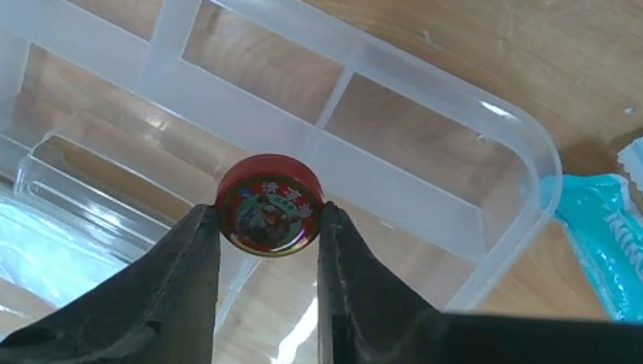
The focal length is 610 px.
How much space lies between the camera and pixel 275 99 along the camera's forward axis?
17.1cm

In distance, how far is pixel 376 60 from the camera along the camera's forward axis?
144mm

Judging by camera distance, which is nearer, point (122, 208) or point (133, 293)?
point (133, 293)

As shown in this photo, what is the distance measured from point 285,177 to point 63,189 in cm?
7.3

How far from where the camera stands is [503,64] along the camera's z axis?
15.6 cm

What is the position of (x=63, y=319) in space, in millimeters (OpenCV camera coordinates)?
(-34, 18, 79)

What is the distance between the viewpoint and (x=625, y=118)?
15.7cm

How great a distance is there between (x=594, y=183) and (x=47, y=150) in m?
0.152

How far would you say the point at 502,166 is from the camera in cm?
16.9

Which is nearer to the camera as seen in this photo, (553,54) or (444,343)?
(444,343)

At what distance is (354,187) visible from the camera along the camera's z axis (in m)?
0.179

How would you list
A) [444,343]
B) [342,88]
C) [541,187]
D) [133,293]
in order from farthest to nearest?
[342,88] → [541,187] → [133,293] → [444,343]

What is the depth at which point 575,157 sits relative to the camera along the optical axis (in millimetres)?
165

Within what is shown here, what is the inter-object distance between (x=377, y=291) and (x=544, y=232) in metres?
0.100

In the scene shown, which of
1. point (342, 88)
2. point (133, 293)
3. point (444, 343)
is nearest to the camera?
point (444, 343)

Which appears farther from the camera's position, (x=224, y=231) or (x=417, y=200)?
(x=417, y=200)

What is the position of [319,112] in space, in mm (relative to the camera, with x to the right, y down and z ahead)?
(-1, -20, 171)

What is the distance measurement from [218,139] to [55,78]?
0.054 metres

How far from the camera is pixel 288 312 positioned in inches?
8.18

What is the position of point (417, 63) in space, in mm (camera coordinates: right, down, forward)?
(22, -28, 142)

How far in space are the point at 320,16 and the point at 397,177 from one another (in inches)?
2.13

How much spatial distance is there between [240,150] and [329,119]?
0.029 meters

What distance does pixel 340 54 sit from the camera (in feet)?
0.475
